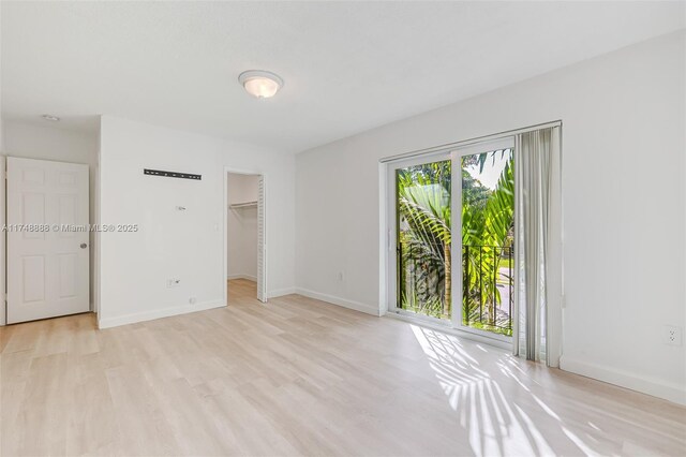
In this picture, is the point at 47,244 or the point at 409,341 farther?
the point at 47,244

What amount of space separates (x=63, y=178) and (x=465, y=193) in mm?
5217

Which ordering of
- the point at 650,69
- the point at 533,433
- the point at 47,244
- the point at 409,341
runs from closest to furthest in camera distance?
the point at 533,433, the point at 650,69, the point at 409,341, the point at 47,244

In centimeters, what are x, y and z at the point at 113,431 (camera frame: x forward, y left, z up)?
(178, 134, -119)

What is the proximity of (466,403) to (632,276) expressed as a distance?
1.55 metres

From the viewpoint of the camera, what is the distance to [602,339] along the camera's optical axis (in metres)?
2.37

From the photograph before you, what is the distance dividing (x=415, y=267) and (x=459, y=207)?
0.99 metres

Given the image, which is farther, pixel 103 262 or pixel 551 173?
pixel 103 262

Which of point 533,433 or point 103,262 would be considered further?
point 103,262

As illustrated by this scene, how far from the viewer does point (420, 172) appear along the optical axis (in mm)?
3852

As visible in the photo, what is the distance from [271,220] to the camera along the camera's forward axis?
5238 mm

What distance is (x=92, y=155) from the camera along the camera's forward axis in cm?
445

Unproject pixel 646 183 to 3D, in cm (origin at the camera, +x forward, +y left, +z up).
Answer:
(220, -219, 32)

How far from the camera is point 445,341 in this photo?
3.18 meters

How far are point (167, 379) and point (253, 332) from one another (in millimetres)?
1134

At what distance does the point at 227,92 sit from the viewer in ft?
9.91

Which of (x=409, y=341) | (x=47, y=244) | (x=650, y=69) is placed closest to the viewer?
(x=650, y=69)

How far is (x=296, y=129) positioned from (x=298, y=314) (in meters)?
2.54

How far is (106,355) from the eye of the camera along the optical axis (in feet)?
9.34

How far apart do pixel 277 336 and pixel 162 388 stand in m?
1.24

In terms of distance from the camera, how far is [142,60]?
244 centimetres

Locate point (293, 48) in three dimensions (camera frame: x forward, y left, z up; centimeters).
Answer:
(229, 37, 135)

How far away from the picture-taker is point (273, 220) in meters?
5.27
